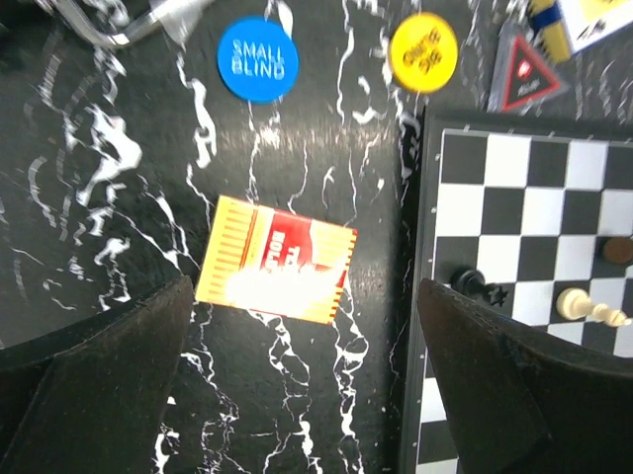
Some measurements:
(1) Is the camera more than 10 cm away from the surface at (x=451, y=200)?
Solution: yes
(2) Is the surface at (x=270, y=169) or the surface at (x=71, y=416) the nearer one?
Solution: the surface at (x=71, y=416)
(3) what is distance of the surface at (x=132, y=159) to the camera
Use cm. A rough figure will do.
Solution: roughly 23 cm
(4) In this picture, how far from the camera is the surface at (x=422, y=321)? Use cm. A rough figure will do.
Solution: roughly 14 cm
